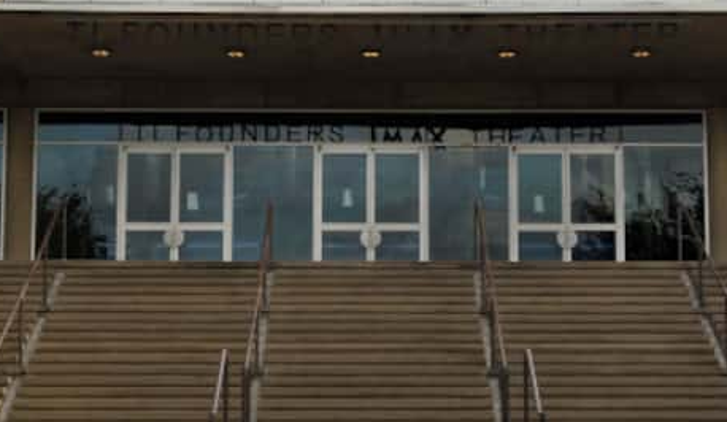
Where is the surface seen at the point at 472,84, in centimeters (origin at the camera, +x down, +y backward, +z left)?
(-195, -2677, -168)

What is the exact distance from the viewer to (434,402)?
1861 centimetres

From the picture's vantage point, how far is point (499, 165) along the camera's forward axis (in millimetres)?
26813

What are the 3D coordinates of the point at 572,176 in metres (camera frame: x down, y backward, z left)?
(-0.53, -26.74, -3.22)

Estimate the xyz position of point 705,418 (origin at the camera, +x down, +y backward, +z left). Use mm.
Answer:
(2177, -18299, -3596)

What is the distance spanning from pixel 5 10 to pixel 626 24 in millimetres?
8167

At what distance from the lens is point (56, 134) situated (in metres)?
26.7

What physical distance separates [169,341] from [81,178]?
6.80m

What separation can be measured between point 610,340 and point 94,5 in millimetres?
7968

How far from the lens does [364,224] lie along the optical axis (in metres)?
26.6

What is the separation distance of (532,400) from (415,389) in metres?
1.29

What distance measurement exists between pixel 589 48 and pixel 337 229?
4.89m

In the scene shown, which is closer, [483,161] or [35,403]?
[35,403]

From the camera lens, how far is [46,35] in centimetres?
2380

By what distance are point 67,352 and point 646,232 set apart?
10169 mm

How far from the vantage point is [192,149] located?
26764mm

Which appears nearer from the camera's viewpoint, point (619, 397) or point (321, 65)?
point (619, 397)

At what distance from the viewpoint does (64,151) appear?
1050 inches

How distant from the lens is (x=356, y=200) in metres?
26.7

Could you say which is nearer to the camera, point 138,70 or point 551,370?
point 551,370

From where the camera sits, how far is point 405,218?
26634mm
